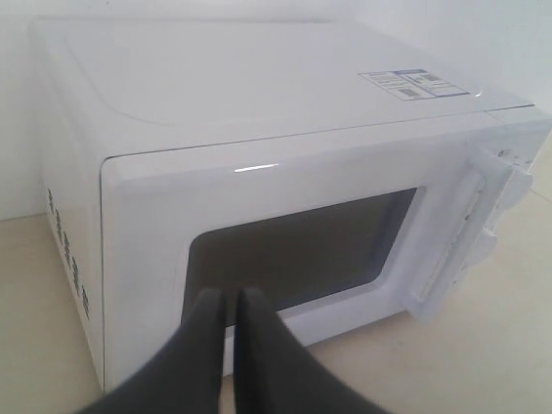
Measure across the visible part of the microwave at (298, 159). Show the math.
True span ≈ 35.6 cm
Endpoints: (281, 23), (321, 339)
Apparent span = √((321 - 281)² + (339 - 23)²) = 319 px
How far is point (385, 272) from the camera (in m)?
0.468
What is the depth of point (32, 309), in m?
0.495
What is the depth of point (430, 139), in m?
0.362
